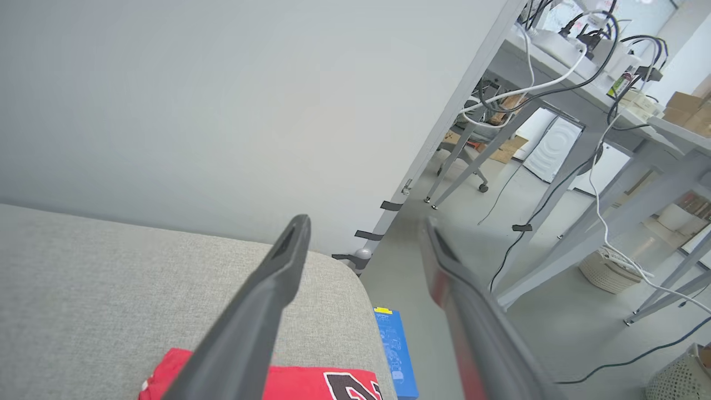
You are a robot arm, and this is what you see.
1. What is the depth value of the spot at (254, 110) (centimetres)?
42.5 centimetres.
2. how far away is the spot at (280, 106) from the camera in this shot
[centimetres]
Somewhere near 42.7 centimetres.
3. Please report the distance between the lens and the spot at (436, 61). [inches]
Roughly 16.3 inches.
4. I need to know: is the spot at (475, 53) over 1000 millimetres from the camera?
no
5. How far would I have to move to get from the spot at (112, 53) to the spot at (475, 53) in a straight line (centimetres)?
Approximately 51.9 centimetres.
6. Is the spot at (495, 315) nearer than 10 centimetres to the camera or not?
yes
